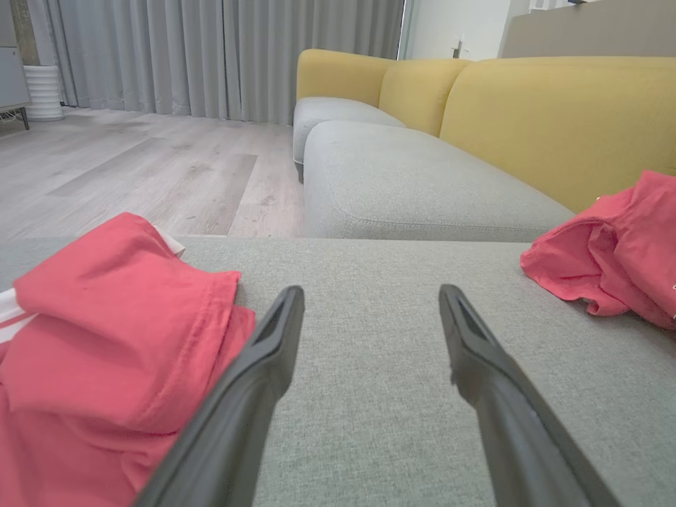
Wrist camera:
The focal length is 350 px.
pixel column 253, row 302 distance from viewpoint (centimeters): 27
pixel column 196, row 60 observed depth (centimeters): 316
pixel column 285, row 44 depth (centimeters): 319
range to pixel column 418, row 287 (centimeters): 30
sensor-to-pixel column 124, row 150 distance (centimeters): 207
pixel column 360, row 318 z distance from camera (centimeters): 26
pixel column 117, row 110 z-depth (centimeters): 324
